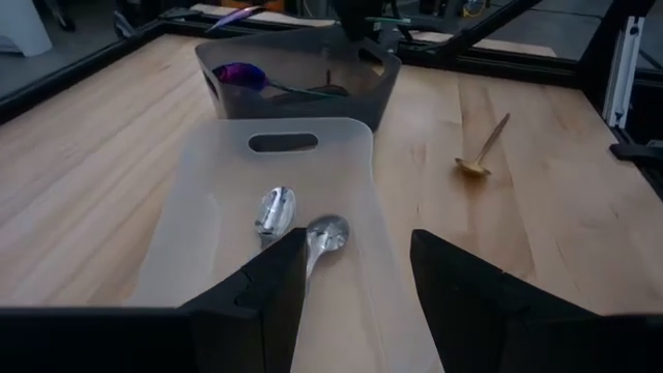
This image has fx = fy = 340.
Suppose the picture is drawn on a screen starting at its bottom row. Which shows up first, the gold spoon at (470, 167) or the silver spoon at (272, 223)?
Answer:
the silver spoon
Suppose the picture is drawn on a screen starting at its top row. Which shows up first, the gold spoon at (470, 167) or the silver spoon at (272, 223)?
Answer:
the gold spoon
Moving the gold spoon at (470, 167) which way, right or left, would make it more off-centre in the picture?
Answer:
right
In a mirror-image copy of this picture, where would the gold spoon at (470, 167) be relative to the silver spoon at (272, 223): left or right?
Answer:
left
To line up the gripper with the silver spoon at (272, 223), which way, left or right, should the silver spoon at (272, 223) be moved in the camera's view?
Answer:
right
